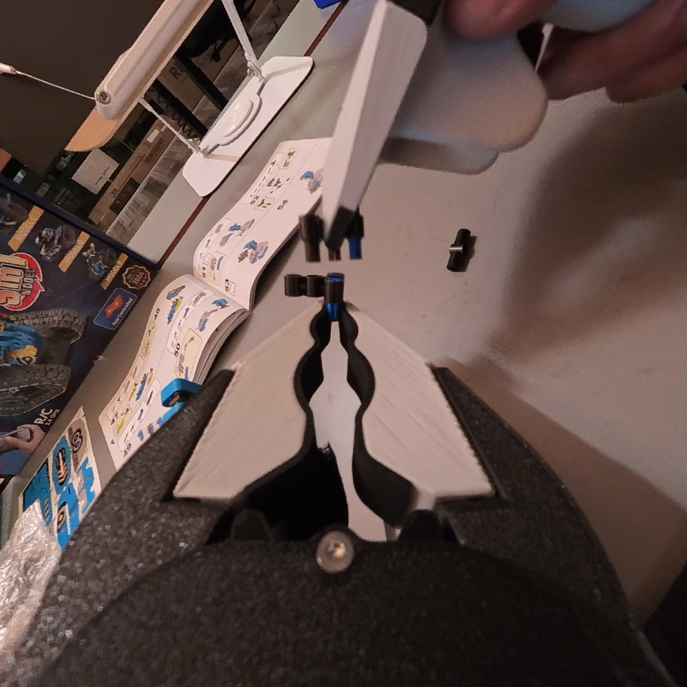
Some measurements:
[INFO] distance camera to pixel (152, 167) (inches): 127.6
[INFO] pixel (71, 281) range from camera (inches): 14.5
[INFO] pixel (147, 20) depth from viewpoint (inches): 12.1
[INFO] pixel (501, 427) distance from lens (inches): 3.1
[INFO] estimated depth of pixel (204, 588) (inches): 1.9
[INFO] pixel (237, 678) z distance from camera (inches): 1.6
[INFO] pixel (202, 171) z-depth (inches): 18.6
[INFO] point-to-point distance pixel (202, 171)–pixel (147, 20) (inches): 6.9
